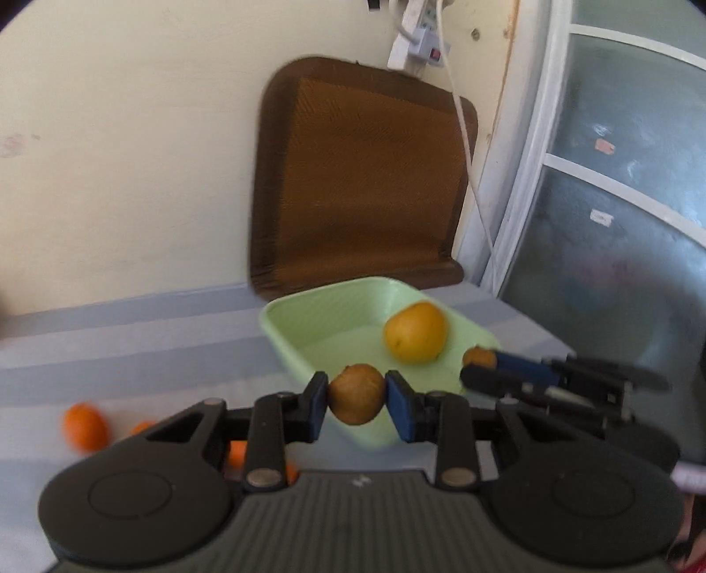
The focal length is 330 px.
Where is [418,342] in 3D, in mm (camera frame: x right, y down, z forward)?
(51, 36, 294)

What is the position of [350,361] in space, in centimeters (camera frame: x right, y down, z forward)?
(-1.1, 5.8, 32.2)

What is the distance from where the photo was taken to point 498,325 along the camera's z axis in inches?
17.13

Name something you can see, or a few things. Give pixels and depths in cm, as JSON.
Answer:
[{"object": "brown kiwi-ish fruit", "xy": [356, 399], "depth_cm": 13.2}, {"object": "green tray", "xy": [308, 318], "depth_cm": 32.6}]

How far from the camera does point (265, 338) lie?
0.334 meters

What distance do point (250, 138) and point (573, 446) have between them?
412 mm

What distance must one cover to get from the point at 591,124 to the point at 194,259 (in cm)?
64.6

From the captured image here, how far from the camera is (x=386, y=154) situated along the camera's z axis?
43.0cm

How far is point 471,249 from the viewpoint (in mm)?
639

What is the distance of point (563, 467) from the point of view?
0.055 m

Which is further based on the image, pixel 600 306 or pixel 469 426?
pixel 600 306

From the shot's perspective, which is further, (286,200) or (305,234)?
(305,234)

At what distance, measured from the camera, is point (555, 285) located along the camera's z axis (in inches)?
20.47

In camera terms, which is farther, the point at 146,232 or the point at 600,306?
the point at 600,306

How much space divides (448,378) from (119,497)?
30.3cm

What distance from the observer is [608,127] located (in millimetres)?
359

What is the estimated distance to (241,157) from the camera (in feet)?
1.155

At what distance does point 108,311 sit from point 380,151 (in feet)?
1.374
